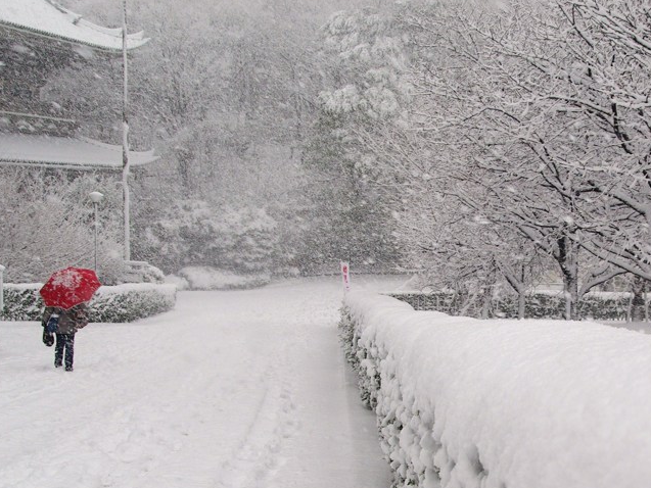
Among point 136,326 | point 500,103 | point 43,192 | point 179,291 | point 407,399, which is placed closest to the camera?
point 407,399

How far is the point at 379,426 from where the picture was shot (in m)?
5.66

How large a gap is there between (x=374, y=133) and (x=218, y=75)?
13834mm

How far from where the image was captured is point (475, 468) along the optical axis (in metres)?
2.22

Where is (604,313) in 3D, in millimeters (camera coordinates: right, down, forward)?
(10642, 2691, 23017)

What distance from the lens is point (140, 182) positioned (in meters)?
37.1

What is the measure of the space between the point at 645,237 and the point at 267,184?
30252mm

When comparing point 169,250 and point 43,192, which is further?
point 169,250

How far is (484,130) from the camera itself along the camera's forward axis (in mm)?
8308

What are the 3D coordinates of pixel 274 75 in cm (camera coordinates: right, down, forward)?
(-326, -1104, 4141)

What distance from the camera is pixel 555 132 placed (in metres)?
7.97

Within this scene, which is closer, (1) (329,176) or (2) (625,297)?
(2) (625,297)

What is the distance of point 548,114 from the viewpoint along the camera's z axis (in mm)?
8083

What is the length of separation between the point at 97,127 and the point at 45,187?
4731mm

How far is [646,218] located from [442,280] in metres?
6.97

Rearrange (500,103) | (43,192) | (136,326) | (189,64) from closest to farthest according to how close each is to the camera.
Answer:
(500,103) → (136,326) → (43,192) → (189,64)

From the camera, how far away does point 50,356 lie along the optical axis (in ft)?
38.2

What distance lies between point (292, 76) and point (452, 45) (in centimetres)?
3244

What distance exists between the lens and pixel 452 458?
2478mm

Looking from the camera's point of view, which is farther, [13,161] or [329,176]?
[329,176]

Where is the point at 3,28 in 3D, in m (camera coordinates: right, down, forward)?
(-12.84, -8.74, 26.87)

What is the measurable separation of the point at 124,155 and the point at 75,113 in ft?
14.2

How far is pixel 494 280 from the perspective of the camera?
1302 cm
